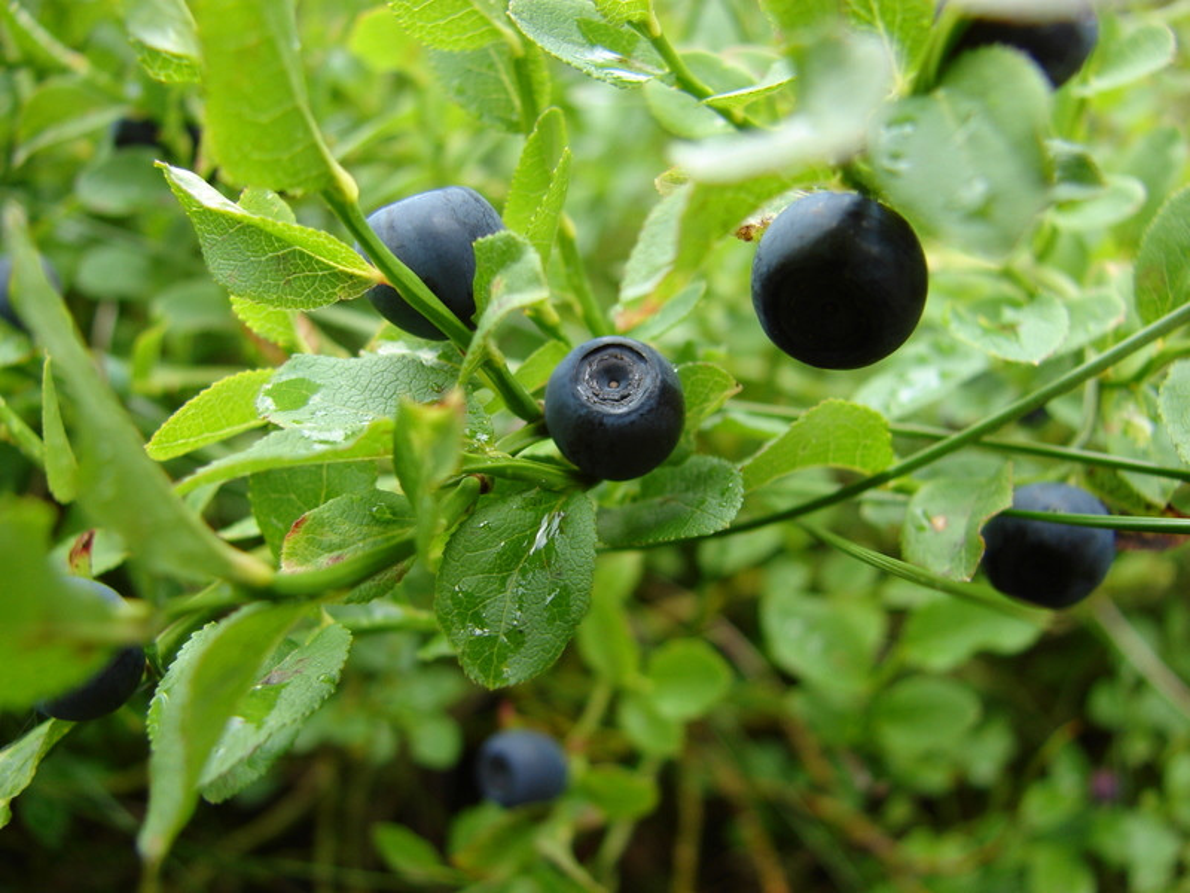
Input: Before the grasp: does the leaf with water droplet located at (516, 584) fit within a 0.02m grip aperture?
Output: yes
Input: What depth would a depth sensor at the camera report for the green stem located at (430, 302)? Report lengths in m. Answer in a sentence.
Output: The depth at the green stem located at (430, 302) is 0.064m.
